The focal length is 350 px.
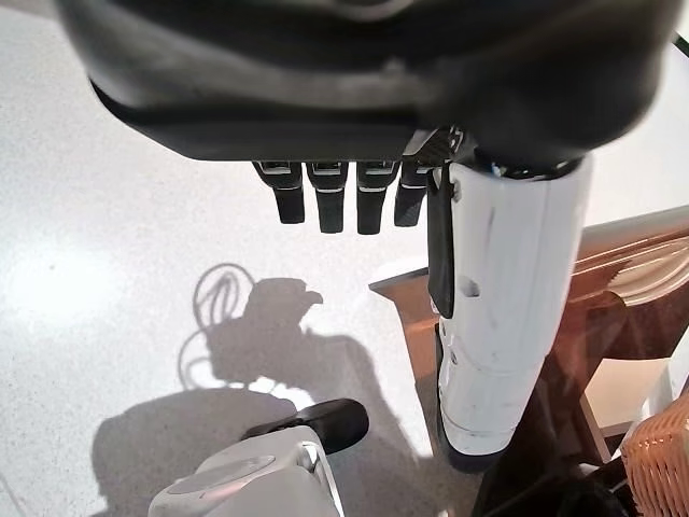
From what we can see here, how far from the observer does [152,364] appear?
0.470 meters

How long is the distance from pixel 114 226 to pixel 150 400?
25.8 centimetres

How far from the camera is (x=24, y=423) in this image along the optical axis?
414 millimetres

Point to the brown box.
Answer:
(646, 292)

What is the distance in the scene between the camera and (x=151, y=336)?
1.582 feet

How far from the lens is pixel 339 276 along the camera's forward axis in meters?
0.586

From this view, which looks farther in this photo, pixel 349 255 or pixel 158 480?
pixel 349 255

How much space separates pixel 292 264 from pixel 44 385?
1.137 ft

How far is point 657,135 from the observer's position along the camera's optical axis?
90.2cm

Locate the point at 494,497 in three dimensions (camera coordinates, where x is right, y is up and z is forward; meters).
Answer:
(0.215, -0.366, 0.525)

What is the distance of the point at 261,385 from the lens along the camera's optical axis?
49.4cm

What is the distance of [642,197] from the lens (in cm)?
79.9

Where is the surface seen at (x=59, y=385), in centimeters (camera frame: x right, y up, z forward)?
(-36.5, -16.4, 43.7)

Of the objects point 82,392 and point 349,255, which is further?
point 349,255

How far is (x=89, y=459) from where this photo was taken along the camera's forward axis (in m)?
0.417

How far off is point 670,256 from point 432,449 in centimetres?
39.8

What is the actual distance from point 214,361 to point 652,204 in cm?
97.6
